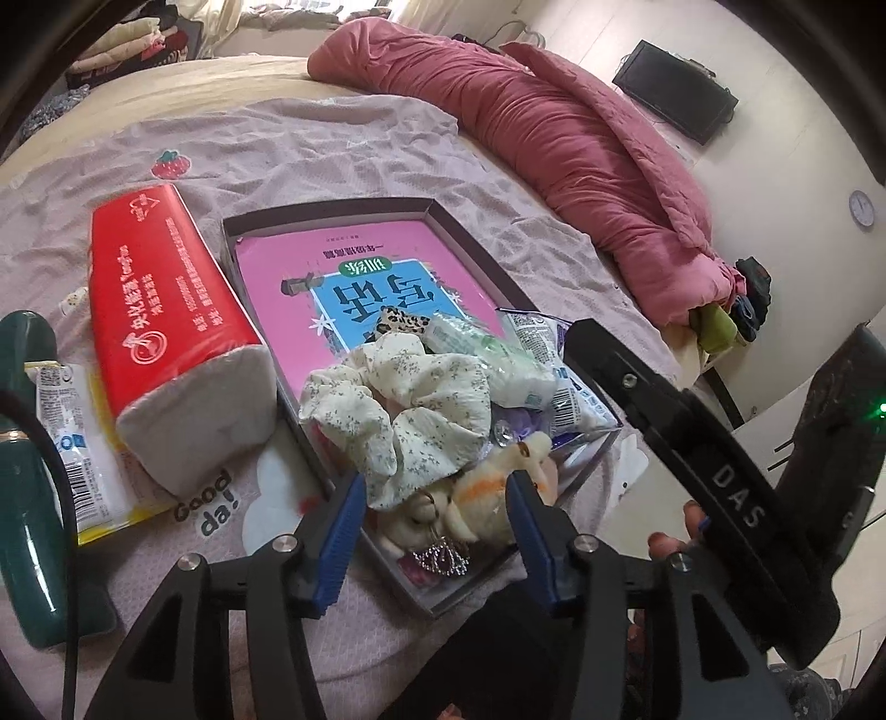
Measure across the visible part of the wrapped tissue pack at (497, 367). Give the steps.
Actual size ~ 8.8 cm
Endpoints: (428, 324), (551, 402)
Size in pixels = sqrt((551 - 428)**2 + (402 - 324)**2) = 146 px
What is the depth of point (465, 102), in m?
0.624
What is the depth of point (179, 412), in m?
0.103
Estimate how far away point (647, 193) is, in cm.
48.2
